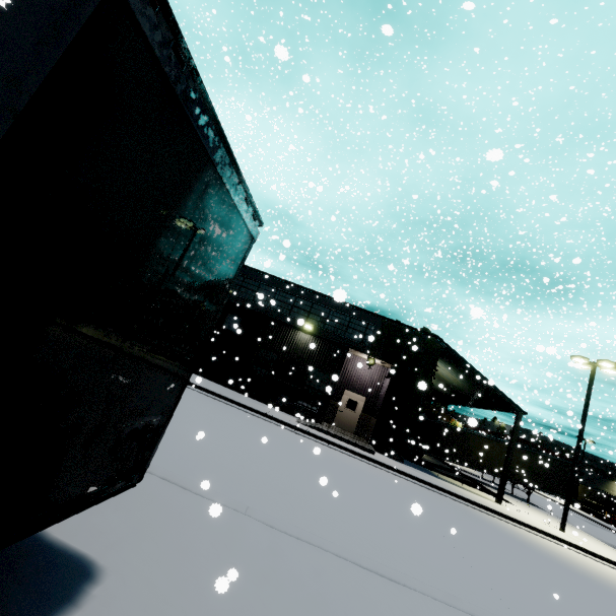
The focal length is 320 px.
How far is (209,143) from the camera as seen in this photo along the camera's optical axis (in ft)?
7.40

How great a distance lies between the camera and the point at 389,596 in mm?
4578

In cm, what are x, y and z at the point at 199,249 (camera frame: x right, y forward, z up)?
(-88, 263, 48)

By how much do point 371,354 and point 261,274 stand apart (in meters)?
9.14

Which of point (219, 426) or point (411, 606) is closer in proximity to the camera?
point (411, 606)

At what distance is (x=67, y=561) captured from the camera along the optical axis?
9.87 feet

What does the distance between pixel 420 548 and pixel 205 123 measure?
30.8 feet

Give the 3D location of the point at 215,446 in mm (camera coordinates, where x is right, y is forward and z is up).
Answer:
(-2556, 9044, -3800)

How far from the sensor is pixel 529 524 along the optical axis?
15.7m

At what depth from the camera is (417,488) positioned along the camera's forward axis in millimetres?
14762

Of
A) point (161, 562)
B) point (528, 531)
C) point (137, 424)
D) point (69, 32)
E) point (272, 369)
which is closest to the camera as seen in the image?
point (69, 32)

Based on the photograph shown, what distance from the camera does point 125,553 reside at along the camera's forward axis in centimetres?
338

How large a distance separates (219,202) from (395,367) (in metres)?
19.3

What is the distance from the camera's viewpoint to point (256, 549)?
173 inches

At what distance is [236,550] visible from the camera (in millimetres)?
4187

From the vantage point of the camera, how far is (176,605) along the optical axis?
300 cm

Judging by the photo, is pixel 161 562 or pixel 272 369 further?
pixel 272 369

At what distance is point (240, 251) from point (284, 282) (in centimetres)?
1880

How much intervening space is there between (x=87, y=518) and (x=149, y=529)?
0.68 metres

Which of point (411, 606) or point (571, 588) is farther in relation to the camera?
point (571, 588)

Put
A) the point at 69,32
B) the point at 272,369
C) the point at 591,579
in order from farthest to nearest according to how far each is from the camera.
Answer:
the point at 272,369, the point at 591,579, the point at 69,32

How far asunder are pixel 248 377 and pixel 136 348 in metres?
19.2

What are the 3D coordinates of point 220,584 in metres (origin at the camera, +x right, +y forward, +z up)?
(-0.56, 2.11, -1.77)
